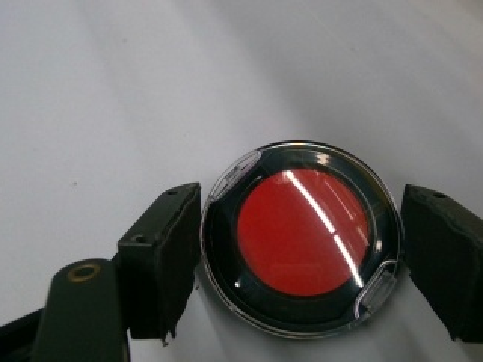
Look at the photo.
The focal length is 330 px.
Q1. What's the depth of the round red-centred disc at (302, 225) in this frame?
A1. The depth of the round red-centred disc at (302, 225) is 86 mm.

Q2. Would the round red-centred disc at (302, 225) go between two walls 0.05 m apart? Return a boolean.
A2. true

